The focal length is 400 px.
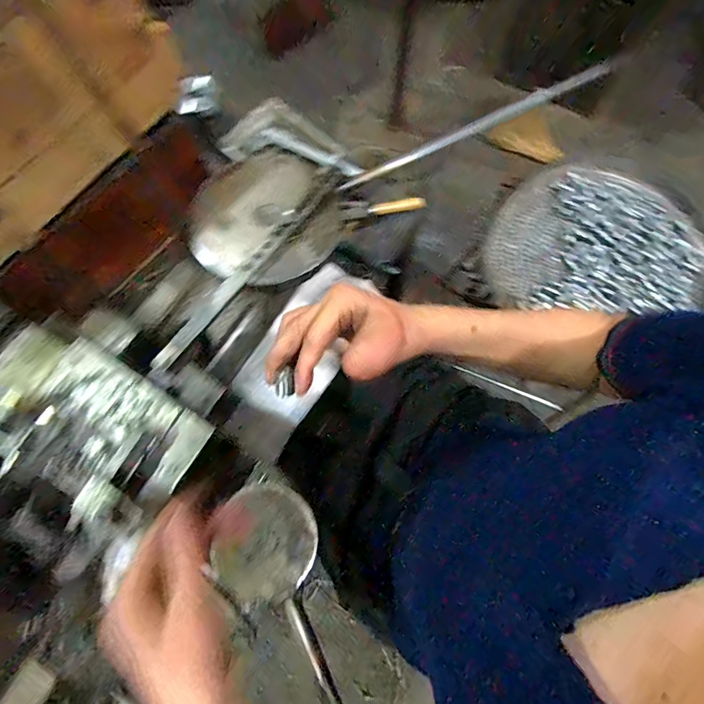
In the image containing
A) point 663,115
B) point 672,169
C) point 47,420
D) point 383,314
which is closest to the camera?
point 383,314

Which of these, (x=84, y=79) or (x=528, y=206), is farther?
(x=528, y=206)

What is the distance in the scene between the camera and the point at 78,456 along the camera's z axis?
0.380m

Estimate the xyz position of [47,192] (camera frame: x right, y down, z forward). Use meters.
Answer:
(-0.353, -0.185, 0.459)

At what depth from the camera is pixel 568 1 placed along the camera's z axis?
55.0 centimetres

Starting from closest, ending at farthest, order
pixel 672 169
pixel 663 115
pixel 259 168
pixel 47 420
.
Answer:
pixel 47 420 < pixel 259 168 < pixel 663 115 < pixel 672 169

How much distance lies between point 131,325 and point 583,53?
75.4 cm

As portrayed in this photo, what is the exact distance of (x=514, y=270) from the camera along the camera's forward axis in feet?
2.300

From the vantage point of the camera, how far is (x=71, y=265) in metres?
0.494

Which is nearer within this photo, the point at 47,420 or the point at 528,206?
the point at 47,420

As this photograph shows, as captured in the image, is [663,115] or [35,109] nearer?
[35,109]

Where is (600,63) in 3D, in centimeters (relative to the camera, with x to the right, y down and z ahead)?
(37.8, -43.9, 60.2)

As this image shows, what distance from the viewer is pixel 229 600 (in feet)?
1.187

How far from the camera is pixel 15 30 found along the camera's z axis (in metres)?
0.380

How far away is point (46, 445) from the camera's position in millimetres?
366

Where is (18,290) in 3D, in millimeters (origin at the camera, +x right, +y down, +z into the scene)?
(-393, -72, 467)

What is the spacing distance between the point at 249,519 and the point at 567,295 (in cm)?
59.1

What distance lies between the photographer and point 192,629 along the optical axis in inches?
9.32

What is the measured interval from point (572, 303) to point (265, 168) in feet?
1.703

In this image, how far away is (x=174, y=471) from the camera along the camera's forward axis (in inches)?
14.47

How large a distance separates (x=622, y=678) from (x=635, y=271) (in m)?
0.685

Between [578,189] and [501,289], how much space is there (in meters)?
0.240
